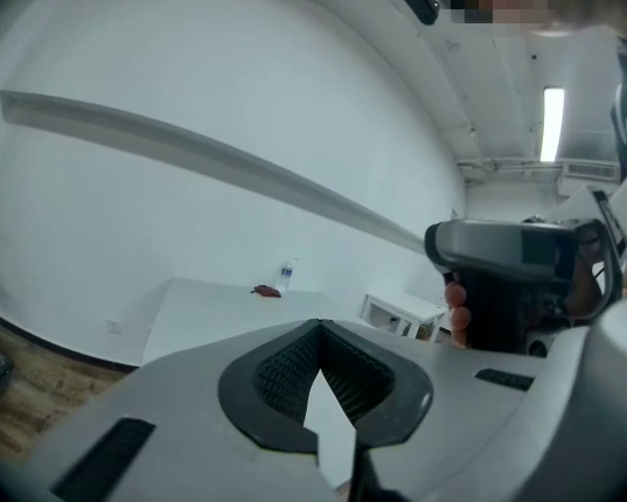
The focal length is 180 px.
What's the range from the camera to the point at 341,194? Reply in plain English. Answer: Looking through the camera, the point at 341,194 is about 98.2 centimeters away.
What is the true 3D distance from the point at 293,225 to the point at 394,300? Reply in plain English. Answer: The distance from the point at 293,225 to the point at 394,300 is 112.4 centimeters.
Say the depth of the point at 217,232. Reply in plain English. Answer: The z-distance from the camera to the point at 217,232 is 80.2 centimeters.
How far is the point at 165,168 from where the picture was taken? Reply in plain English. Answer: Relative to the camera, the point at 165,168 sits at a depth of 60.4 centimeters.
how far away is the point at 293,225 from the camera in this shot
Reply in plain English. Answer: The depth of the point at 293,225 is 100.9 centimeters.
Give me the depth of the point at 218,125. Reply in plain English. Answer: The camera sees the point at 218,125 at a depth of 57.2 centimeters.
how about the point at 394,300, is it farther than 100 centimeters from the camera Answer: yep
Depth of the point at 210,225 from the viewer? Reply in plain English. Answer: The picture puts the point at 210,225 at a depth of 77.7 centimeters.
